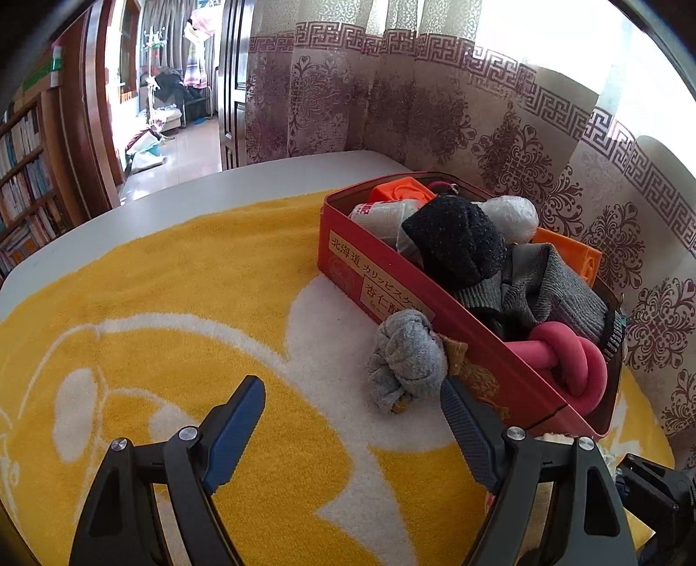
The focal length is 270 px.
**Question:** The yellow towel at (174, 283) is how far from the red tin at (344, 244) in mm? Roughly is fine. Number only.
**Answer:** 144

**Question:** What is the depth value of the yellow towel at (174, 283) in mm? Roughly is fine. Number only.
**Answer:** 185

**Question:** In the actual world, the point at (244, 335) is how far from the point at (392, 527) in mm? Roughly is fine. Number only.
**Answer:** 146

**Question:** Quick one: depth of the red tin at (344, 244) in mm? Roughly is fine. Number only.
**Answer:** 174

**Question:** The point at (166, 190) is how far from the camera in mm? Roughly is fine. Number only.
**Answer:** 299

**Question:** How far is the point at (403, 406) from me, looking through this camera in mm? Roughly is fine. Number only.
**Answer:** 136

